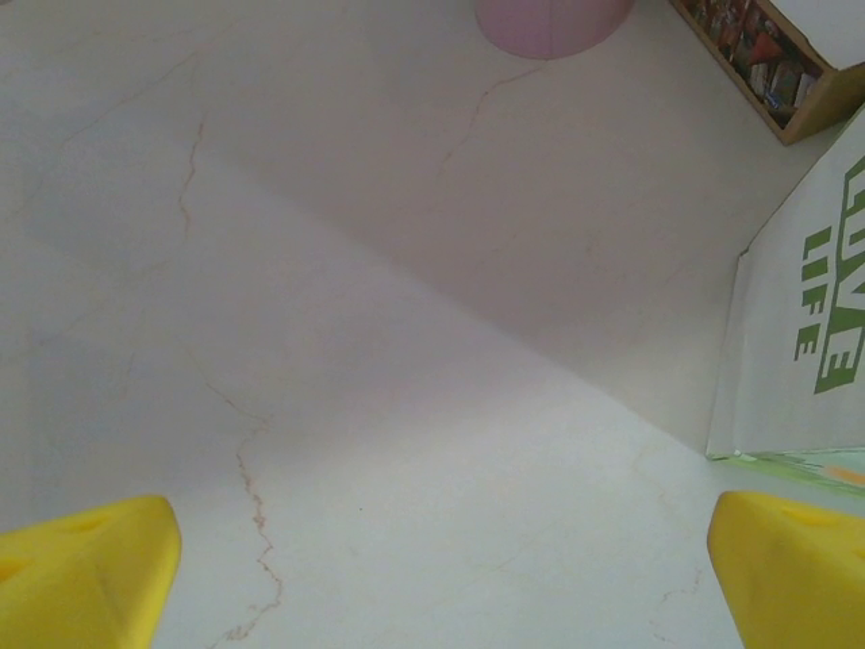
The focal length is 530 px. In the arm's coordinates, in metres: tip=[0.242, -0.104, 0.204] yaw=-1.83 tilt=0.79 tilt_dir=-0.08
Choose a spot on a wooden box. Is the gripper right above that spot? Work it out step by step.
Wooden box: at (794, 88)
Spot straight below the gripper: (512, 510)
Error right in the image: about 0.157 m
Error up in the image: about 0.200 m
Image right, in the arm's axes = (cos(yaw), sin(yaw)) = (cos(-1.83), sin(-1.83)) = (-0.256, -0.967)
Image up, in the arm's axes = (-sin(yaw), cos(yaw)) = (0.967, -0.256)
Move = error right * image right + error up * image up = 0.157 * (-0.256, -0.967) + 0.200 * (0.967, -0.256) = (0.153, -0.203) m
New position = tip + move = (0.242, -0.104) + (0.153, -0.203) = (0.395, -0.307) m
Length of the move = sqrt(0.153^2 + (-0.203)^2) = 0.254 m
Lined up (within 0.02 m)? 0.254 >= 0.02, so no
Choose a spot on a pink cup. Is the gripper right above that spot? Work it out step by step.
Pink cup: at (530, 27)
Spot straight below the gripper: (512, 510)
Error right in the image: about 0.031 m
Error up in the image: about 0.277 m
Image right, in the arm's axes = (cos(yaw), sin(yaw)) = (cos(-1.83), sin(-1.83)) = (-0.256, -0.967)
Image up, in the arm's axes = (-sin(yaw), cos(yaw)) = (0.967, -0.256)
Move = error right * image right + error up * image up = 0.031 * (-0.256, -0.967) + 0.277 * (0.967, -0.256) = (0.260, -0.101) m
New position = tip + move = (0.242, -0.104) + (0.260, -0.101) = (0.502, -0.205) m
Length of the move = sqrt(0.260^2 + (-0.101)^2) = 0.279 m
Lined up (within 0.02 m)? 0.279 >= 0.02, so no
